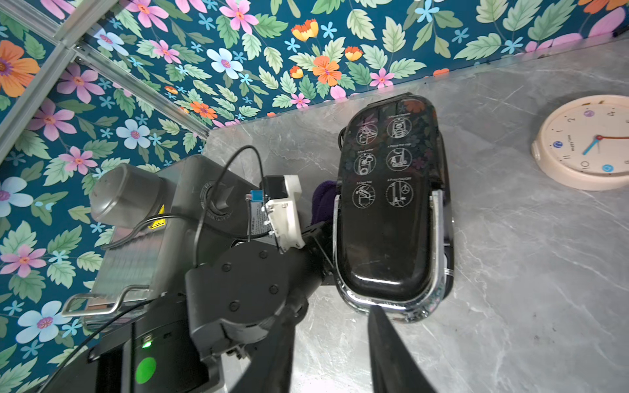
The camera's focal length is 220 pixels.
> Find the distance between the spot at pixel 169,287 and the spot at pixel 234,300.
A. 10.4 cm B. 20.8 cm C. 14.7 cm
C. 14.7 cm
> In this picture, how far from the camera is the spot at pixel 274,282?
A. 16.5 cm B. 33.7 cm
A. 16.5 cm
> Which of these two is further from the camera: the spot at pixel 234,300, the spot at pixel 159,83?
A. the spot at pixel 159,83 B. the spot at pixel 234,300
A. the spot at pixel 159,83
